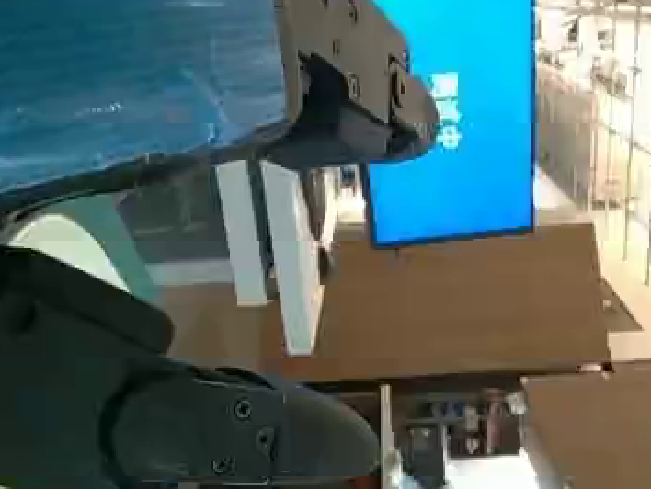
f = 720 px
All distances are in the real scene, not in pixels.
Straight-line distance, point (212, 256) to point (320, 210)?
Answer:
Roughly 1.1 ft.
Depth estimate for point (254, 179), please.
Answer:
Looks like 4.4 ft.
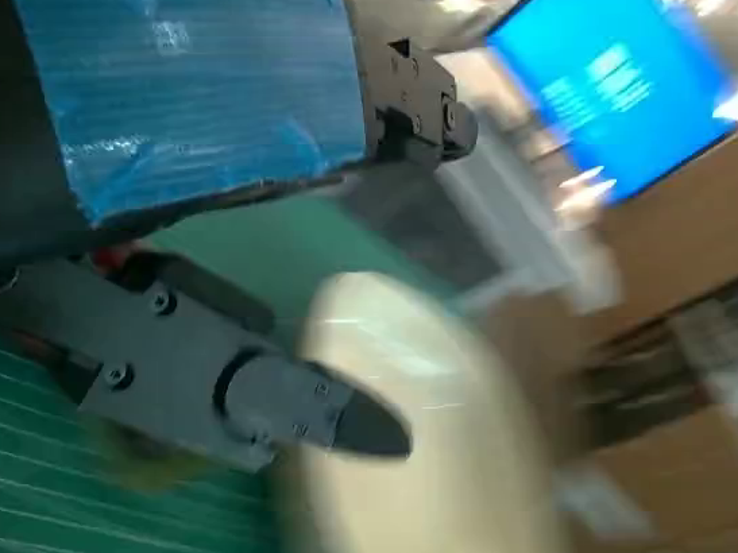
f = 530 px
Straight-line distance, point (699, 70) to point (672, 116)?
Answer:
Roughly 0.4 ft.
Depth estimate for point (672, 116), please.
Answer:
Looks like 4.2 ft.
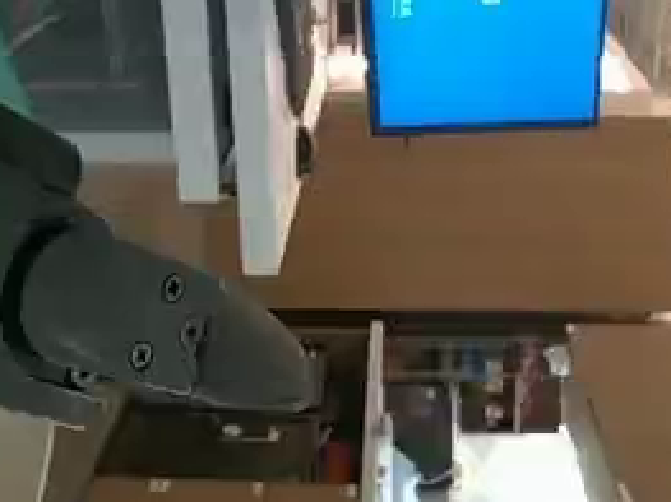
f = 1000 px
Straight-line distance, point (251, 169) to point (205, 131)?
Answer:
Roughly 0.3 ft.
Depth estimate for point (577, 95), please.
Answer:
Looks like 4.9 ft.
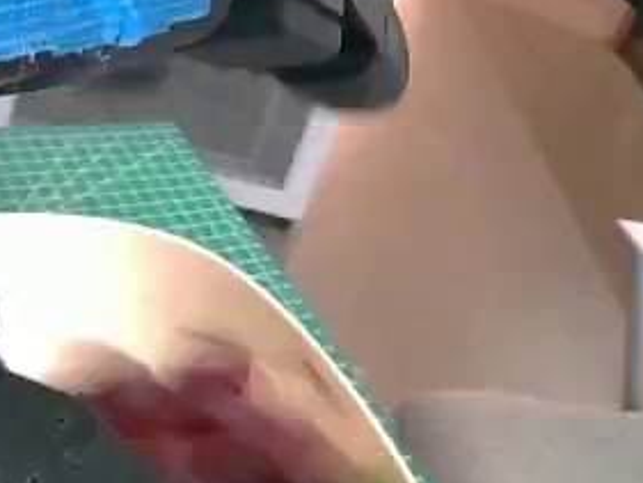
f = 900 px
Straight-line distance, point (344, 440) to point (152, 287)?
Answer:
Roughly 0.3 ft.
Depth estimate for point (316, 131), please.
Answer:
Looks like 5.8 ft.
